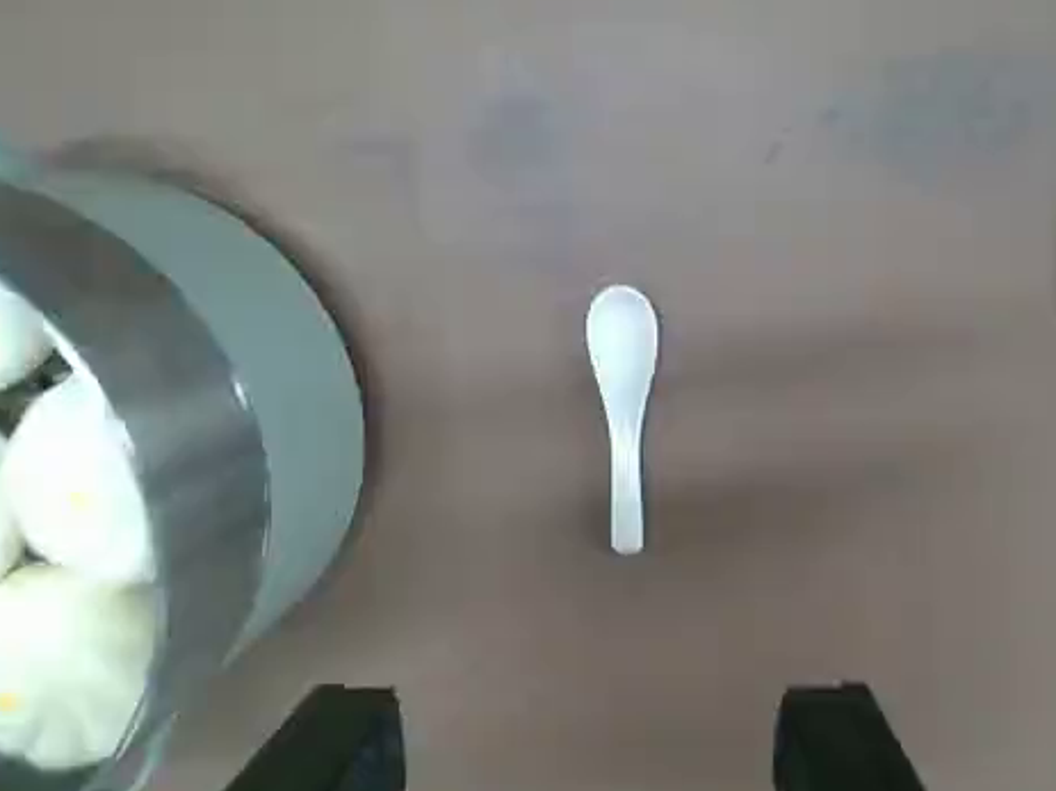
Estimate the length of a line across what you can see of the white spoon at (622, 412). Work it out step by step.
True span ≈ 14.6 cm
Opposite edges: (622, 286), (622, 555)
Span in the image = 555 − 286 = 269 px
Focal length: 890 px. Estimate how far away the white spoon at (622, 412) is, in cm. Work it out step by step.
Depth = focal length × true span ÷ span in the image = 890 × 14.6 ÷ 269 = 48.3 cm
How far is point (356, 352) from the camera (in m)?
0.465
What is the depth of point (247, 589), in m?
0.336
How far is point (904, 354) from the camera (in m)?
0.467
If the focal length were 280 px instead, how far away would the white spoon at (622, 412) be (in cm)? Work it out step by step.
Depth = focal length × true span ÷ span in the image = 280 × 14.6 ÷ 269 = 15.2 cm
